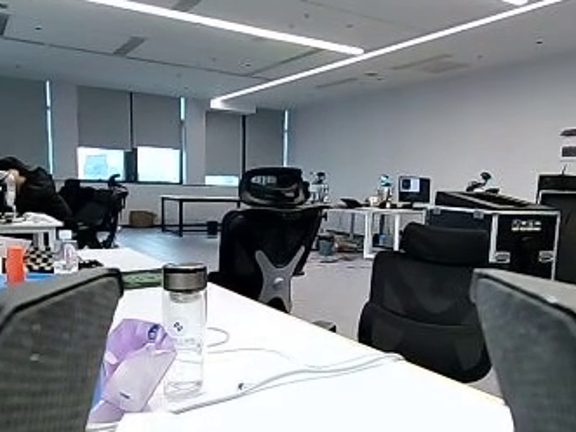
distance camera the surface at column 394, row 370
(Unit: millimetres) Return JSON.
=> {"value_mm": 853}
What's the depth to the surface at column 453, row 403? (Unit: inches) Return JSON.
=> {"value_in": 28.7}
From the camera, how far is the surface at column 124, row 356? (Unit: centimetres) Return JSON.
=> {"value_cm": 67.4}
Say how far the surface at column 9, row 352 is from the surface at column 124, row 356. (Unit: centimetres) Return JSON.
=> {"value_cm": 65.6}
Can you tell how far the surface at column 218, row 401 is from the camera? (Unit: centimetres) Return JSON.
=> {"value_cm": 71.1}
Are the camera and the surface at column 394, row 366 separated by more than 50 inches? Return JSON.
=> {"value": false}
